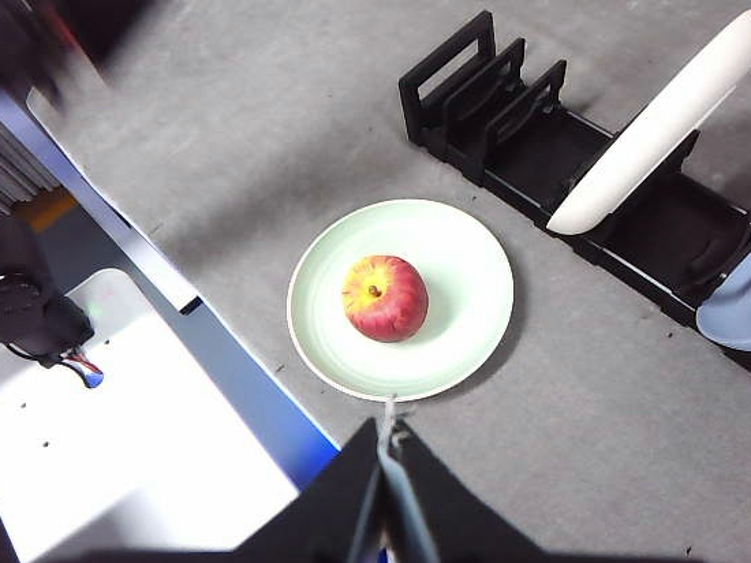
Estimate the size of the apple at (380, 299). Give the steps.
Real span ≈ 6.9 cm
Edge pixels: (343, 299), (428, 299)
Span in the image = 428 − 343 = 85 px
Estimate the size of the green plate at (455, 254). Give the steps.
Real span ≈ 19.8 cm
Edge pixels: (287, 299), (512, 299)
Span in the image = 512 − 287 = 225 px
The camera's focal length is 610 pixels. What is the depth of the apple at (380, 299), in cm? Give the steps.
Depth = focal length × real span / span in the image = 610 × 6.9 / 85 = 49.5 cm
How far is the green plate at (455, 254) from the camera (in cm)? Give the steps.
Depth = focal length × real span / span in the image = 610 × 19.8 / 225 = 53.7 cm
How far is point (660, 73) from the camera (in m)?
0.627
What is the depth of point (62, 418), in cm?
55.5
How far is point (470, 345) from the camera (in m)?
0.516
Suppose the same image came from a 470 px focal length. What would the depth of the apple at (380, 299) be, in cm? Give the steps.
Depth = focal length × real span / span in the image = 470 × 6.9 / 85 = 38.2 cm
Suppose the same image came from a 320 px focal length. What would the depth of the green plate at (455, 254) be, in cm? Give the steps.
Depth = focal length × real span / span in the image = 320 × 19.8 / 225 = 28.2 cm
